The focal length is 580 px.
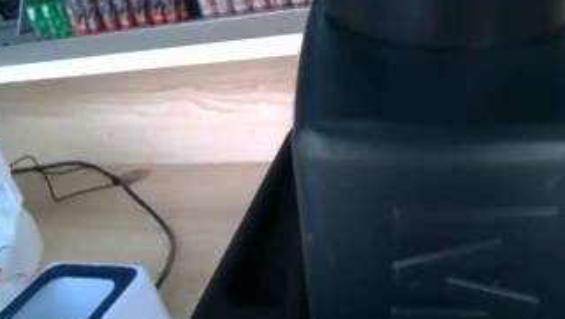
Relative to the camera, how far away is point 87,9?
7.789 feet

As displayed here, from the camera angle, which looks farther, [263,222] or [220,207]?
[220,207]

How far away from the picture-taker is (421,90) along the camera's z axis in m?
0.059

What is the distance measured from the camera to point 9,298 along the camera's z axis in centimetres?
55.6

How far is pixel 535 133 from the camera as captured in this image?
0.053 meters

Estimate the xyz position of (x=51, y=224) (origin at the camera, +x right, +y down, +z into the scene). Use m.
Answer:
(-0.256, 0.075, 0.711)

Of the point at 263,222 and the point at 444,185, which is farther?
the point at 263,222

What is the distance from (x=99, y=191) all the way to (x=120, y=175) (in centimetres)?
4.5

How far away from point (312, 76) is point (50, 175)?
0.855 m

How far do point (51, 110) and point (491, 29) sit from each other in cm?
85.8

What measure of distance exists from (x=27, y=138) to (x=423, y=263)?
0.921 meters

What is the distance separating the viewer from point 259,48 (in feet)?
1.743

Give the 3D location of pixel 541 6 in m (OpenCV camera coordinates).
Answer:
(0.030, -0.018, 0.062)

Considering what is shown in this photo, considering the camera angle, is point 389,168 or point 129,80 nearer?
point 389,168

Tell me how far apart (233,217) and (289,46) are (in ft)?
0.650

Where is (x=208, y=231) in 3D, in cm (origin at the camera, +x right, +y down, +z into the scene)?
(-7.1, 7.4, 60.5)

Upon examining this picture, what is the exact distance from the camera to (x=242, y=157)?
0.749m

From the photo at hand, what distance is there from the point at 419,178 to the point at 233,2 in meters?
2.323

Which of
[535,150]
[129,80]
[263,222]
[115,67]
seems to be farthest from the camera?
[129,80]

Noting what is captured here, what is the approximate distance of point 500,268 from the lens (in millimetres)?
61

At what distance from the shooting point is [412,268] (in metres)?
0.063

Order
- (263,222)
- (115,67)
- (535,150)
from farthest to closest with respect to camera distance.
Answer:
(115,67) → (263,222) → (535,150)

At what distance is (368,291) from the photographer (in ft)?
0.214
